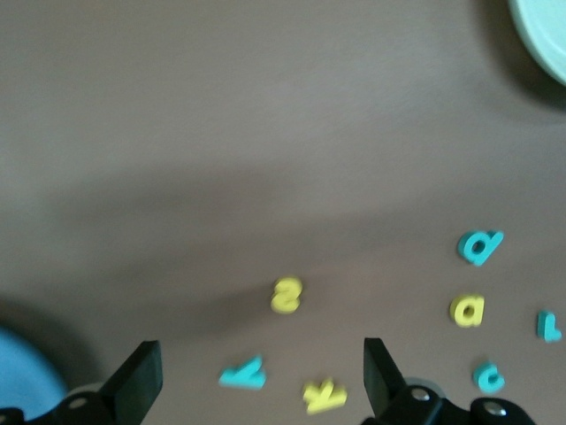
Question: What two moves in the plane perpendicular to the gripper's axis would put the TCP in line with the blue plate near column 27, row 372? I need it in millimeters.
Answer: To line the gripper up with the blue plate near column 27, row 372 in its own frame, it should move 176 millimeters left and 57 millimeters down.

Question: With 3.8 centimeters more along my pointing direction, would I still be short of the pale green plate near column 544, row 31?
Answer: yes

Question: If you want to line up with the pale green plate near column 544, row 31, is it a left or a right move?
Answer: Right, that's it.

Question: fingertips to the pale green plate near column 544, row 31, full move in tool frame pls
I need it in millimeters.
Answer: Move the gripper 187 millimeters right, 182 millimeters up and 86 millimeters forward.

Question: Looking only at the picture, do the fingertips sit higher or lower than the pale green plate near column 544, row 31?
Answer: In the picture, the fingertips appear lower than the pale green plate near column 544, row 31.

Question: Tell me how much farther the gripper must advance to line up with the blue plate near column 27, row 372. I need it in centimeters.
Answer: That'd be 7.6 centimeters.

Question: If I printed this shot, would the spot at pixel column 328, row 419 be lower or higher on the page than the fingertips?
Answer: In the shot, the spot at pixel column 328, row 419 appears lower than the fingertips.

